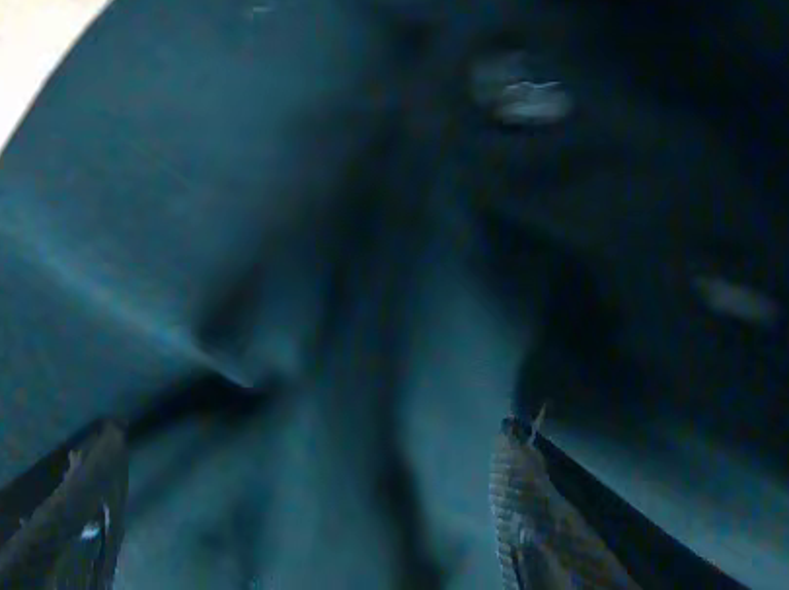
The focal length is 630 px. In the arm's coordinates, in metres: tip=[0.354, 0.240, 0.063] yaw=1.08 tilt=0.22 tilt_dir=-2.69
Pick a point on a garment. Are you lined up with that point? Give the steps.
Garment: pixel (273, 222)
Going straight down, the gripper lands at: (354, 316)
Gap right in the picture ≈ -0.018 m
Gap up in the picture ≈ 0.022 m
Picture right, in the arm's axes = (cos(yaw), sin(yaw)) = (cos(1.08), sin(1.08)) = (0.471, 0.882)
Picture up, in the arm's axes = (-sin(yaw), cos(yaw)) = (-0.882, 0.471)
Move = gap right * picture right + gap up * picture up = -0.018 * (0.471, 0.882) + 0.022 * (-0.882, 0.471) = (-0.028, -0.006) m
Goal = tip + move = (0.354, 0.240) + (-0.028, -0.006) = (0.326, 0.234) m
Distance to move = sqrt((-0.028)^2 + (-0.006)^2) = 0.029 m
Lined up (within 0.02 m)? 0.029 >= 0.02, so no
